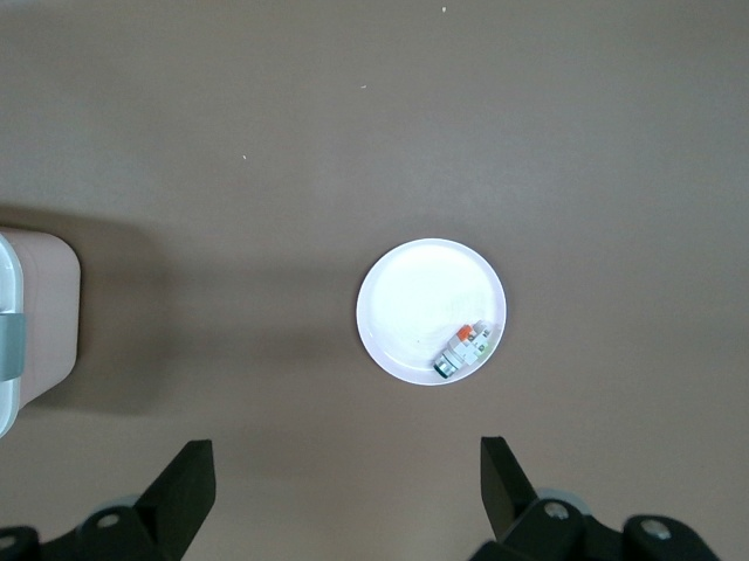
> How would the gripper need to translate, in its own coordinates, for its tips to touch the plate at <430, 286>, in inches? Answer in a sentence.
Go 3.2 inches right, 0.3 inches up and 16.0 inches forward.
> What's the left-right separation from the fingertips to the small whitish component at <469, 344>, in inches? Tell me briefly.
Should be 5.0 inches right.
> How far forward along the tool axis does the small whitish component at <469, 344> sit relative to the gripper's fingertips, in inches? Tell me briefly.
14.8 inches from the fingertips.
